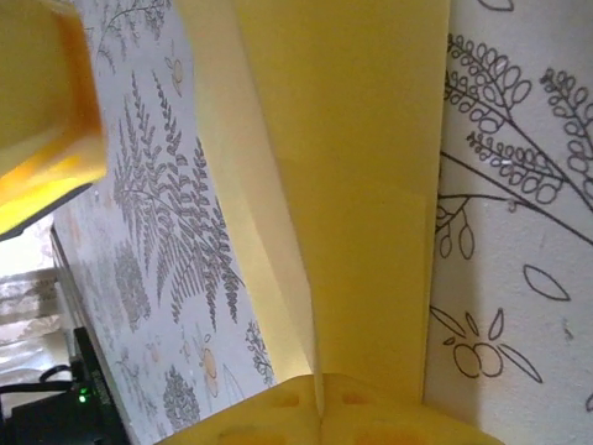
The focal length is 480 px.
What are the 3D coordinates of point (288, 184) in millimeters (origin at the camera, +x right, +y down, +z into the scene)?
(-2, -8, 105)

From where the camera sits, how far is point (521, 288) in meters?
0.062

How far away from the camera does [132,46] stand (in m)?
0.200

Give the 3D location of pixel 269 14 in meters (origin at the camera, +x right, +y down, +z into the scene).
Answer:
(-0.006, -0.045, 0.102)

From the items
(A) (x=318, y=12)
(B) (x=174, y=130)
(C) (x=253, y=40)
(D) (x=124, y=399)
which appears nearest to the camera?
(A) (x=318, y=12)

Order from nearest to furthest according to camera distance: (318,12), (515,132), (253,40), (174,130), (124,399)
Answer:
1. (515,132)
2. (318,12)
3. (253,40)
4. (174,130)
5. (124,399)

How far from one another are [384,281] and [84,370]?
427 millimetres

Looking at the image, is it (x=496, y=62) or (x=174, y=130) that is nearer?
(x=496, y=62)

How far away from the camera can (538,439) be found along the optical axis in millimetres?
63

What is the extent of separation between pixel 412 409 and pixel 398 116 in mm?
46

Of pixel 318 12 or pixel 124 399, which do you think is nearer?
pixel 318 12

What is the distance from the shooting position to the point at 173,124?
170mm

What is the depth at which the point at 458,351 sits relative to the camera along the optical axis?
0.239 feet

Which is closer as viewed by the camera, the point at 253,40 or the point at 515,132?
the point at 515,132

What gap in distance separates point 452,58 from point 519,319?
0.121 ft

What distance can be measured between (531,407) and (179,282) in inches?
5.79

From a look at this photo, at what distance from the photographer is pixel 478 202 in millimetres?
66

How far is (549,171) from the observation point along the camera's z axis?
5.6 cm

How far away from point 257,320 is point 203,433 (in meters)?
0.054

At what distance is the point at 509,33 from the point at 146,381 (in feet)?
0.857

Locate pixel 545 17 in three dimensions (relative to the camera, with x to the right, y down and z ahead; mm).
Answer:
(29, -24, 54)

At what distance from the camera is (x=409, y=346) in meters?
0.082

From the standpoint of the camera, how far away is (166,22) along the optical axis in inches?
6.35
